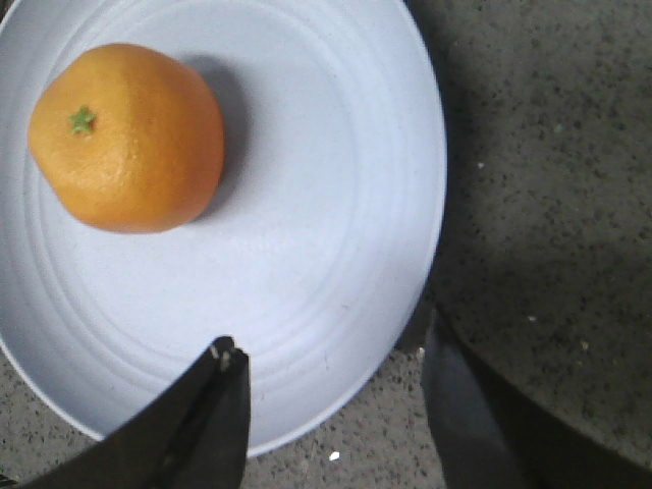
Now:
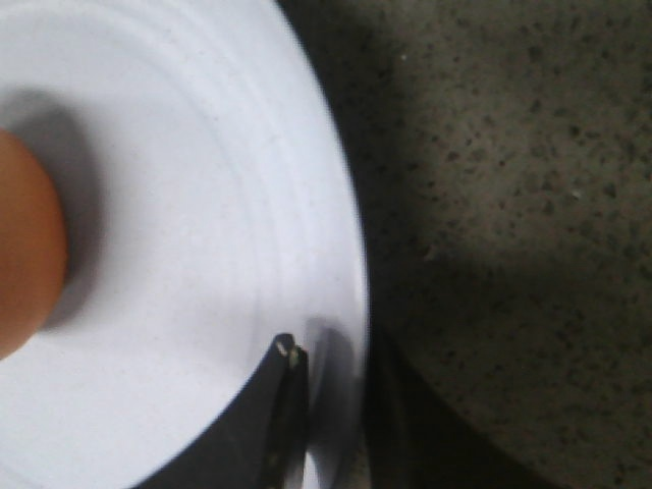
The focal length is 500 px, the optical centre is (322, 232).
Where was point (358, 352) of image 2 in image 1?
moved
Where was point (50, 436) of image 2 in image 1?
[179, 302]
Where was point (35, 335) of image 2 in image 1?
[183, 225]
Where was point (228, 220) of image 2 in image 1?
[334, 143]
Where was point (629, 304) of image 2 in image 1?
[587, 194]
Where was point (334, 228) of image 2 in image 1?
[415, 135]
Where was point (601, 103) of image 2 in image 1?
[573, 75]
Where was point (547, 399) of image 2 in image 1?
[536, 256]
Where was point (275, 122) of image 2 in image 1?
[379, 74]
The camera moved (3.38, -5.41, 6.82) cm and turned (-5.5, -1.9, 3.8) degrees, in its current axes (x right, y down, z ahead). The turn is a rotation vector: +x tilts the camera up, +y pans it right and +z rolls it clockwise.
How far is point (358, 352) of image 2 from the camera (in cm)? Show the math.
In image 1: it moved, so can't triangulate
Estimated depth ≈ 10.2 cm
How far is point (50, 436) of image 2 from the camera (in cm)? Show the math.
In image 1: (179, 302)
Lens distortion: small
Without the rotation = (179, 302) rotated by (5.5, 1.9, -3.8) degrees = (201, 262)
Parallax in y = 262 - 436 = -174 px
Pixels from centre = 262 - 232 = 30 px
Depth = (focal length * move down - pixels from centre * move ahead) / parallax = (500 * (-5.41) - 30 * 6.82) / (-174) = (-2705 - 204.6) / (-174) = -2909.6 / (-174) = 16.7 cm
